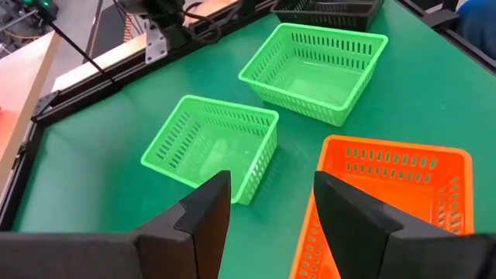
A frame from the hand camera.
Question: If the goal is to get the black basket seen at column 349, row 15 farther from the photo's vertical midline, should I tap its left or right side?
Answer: Left

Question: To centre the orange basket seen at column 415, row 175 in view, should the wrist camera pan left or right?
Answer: Right

